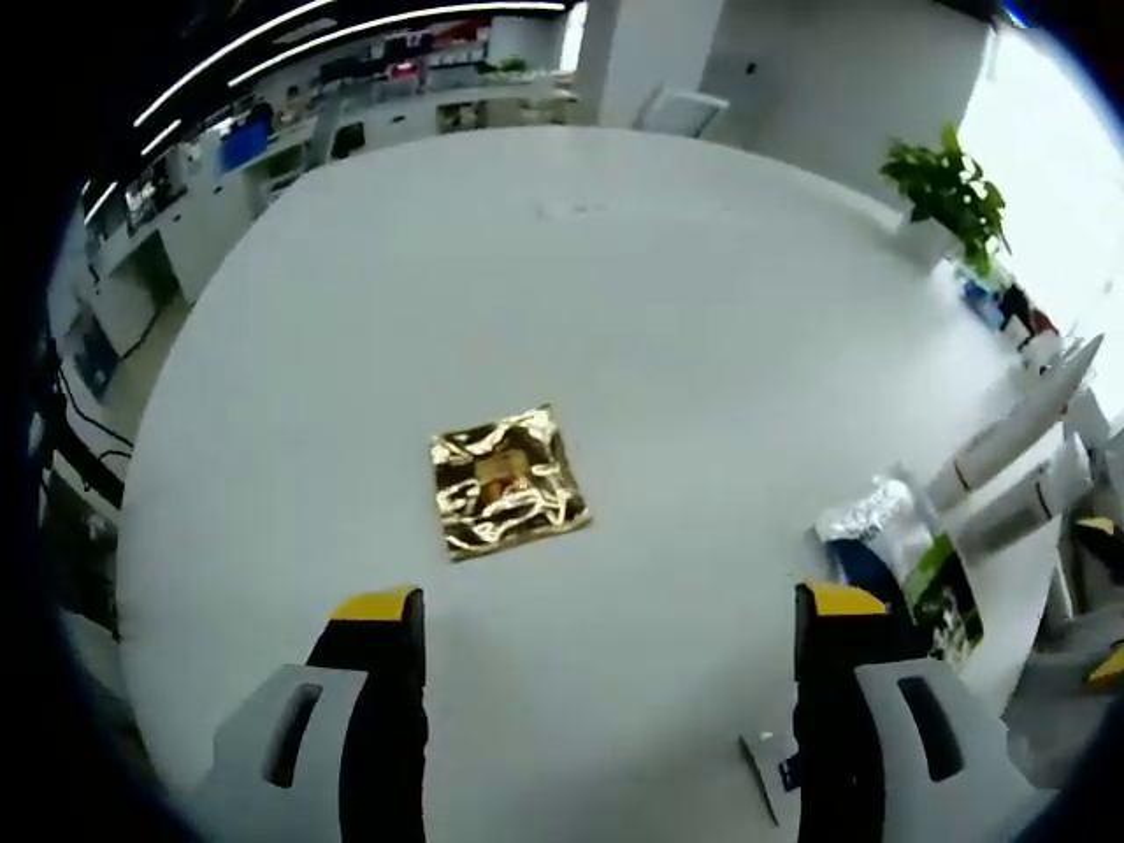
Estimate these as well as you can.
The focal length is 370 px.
Judging by the image, how wide do you think the gold sachet at (508,503) is?
(A) 6 cm
(B) 10 cm
A
Of the desk at (703,317) and the gold sachet at (508,503), which lies nearer to the camera?
(A) the desk
(B) the gold sachet
B
Work out how far the desk at (703,317) is from the gold sachet at (508,503).
(A) 19 cm
(B) 12 cm
(C) 29 cm
A
